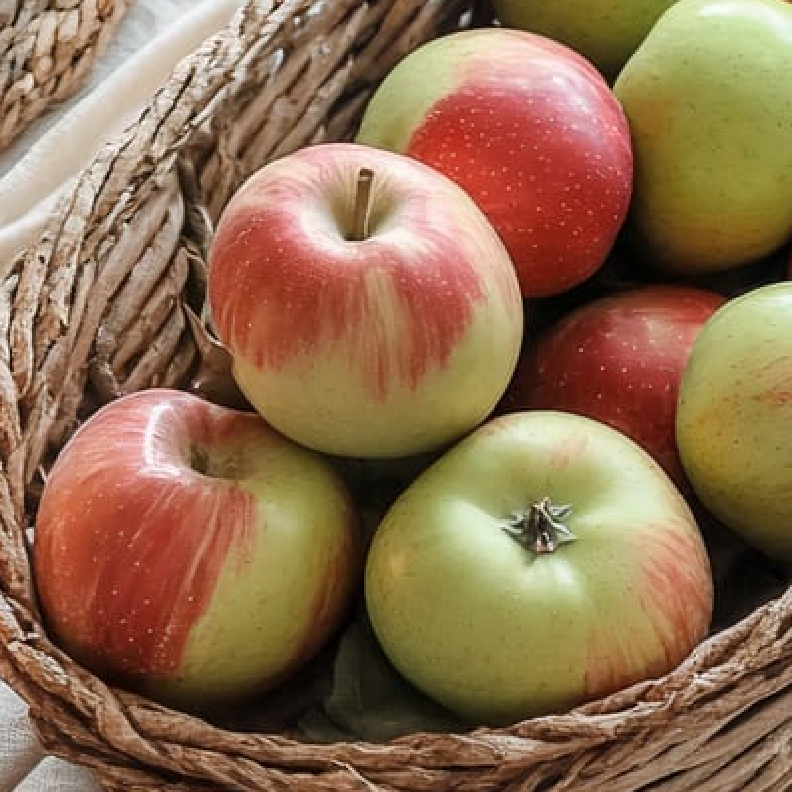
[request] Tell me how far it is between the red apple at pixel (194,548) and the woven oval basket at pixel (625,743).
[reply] 119 millimeters
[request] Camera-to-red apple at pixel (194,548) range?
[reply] 1060 millimeters
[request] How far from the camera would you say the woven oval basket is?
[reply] 1035 millimeters
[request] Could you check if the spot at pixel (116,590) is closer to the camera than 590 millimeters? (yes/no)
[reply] No
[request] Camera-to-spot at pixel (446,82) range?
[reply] 1142 millimeters
